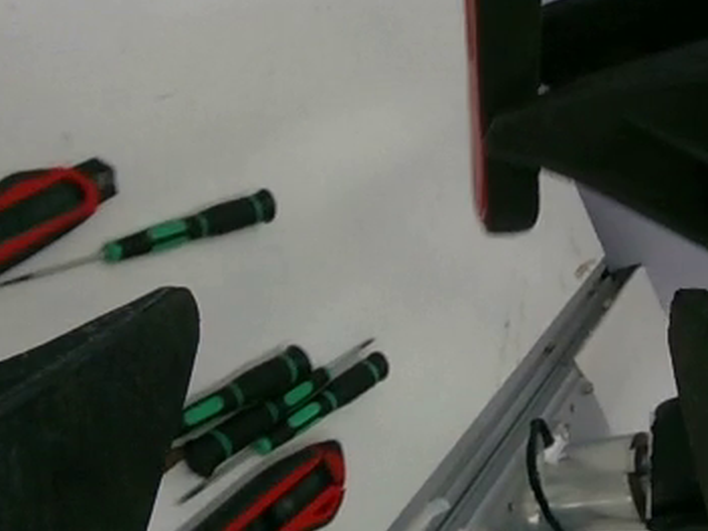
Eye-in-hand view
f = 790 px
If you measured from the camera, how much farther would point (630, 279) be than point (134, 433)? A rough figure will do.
It's 62cm farther away.
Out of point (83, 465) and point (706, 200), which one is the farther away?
Point (706, 200) is farther.
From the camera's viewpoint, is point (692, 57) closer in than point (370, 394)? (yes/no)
Yes.
